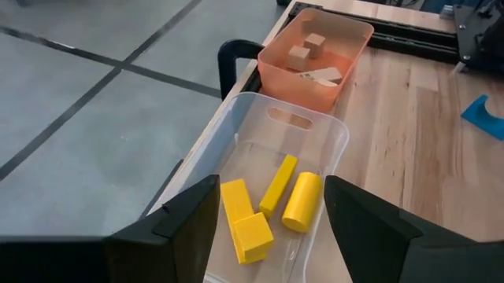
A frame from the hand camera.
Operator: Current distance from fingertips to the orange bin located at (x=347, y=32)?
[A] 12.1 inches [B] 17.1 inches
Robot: B
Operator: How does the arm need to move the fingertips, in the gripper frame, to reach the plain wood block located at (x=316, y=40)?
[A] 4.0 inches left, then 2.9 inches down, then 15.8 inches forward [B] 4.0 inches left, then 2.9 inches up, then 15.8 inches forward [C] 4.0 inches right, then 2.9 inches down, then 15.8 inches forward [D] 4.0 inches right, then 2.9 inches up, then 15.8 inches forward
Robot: D
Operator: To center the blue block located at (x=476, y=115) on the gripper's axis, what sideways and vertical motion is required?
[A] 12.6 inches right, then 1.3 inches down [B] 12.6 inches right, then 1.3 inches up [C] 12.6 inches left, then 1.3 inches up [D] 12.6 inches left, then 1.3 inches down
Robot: A
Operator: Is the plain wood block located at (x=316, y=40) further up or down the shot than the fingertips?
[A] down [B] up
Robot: B
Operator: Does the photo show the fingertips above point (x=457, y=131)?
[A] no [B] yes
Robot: A
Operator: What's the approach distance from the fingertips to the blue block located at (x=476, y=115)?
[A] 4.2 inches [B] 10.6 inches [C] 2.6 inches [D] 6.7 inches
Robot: B
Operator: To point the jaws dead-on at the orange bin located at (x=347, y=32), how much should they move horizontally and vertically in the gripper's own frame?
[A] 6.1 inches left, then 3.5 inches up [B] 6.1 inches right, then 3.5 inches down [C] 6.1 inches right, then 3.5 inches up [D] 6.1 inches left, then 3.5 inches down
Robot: C
